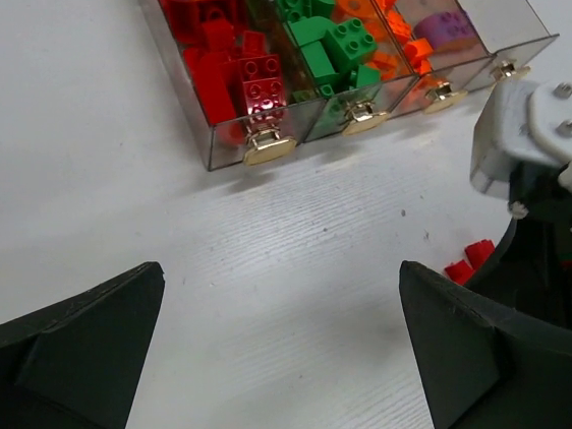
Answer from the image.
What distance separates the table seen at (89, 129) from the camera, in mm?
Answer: 290 mm
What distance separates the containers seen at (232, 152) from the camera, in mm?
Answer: 285 mm
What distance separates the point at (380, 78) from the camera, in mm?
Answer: 321 mm
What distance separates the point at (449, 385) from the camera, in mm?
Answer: 102 mm
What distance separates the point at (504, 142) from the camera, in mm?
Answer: 125 mm
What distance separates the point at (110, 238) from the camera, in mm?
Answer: 268 mm
